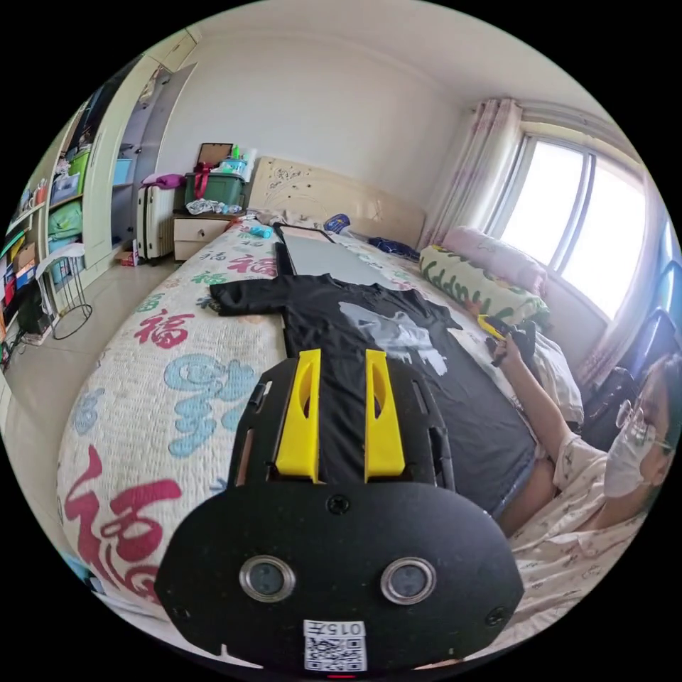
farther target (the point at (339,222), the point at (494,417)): the point at (339,222)
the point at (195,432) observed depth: 0.233 meters
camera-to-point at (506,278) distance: 1.138 meters
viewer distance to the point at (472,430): 0.388 meters
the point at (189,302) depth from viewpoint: 0.454 meters
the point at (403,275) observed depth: 1.464 meters
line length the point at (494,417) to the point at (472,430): 0.138 meters
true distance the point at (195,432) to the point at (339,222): 2.721 meters
